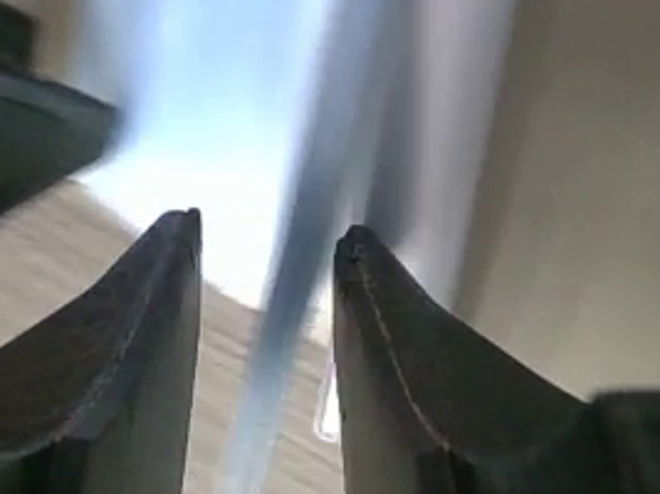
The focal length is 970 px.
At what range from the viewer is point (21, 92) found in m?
0.174

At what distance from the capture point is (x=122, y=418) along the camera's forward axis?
7.8 centimetres

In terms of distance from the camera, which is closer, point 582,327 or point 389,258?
point 389,258

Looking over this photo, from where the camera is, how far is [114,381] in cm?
8.5

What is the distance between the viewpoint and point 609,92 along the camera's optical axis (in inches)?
6.36

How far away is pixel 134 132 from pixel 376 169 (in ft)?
0.202

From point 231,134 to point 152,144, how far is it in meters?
0.023

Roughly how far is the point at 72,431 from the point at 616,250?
0.122 metres

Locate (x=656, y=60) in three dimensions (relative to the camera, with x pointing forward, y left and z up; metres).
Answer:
(0.156, -0.052, 0.030)

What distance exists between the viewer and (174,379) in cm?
11.2

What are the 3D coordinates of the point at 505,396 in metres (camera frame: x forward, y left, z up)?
(0.084, -0.014, -0.012)

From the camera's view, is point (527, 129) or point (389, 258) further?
point (527, 129)

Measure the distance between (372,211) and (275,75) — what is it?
3.2 centimetres

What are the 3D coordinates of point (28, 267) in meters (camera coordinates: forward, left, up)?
(0.254, 0.080, -0.005)

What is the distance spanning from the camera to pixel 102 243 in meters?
0.236

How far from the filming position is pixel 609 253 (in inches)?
6.72

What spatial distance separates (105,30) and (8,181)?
1.70 inches

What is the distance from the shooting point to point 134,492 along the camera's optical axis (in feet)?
0.280

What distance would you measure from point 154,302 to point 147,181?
113mm

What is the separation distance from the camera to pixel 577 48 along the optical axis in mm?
162
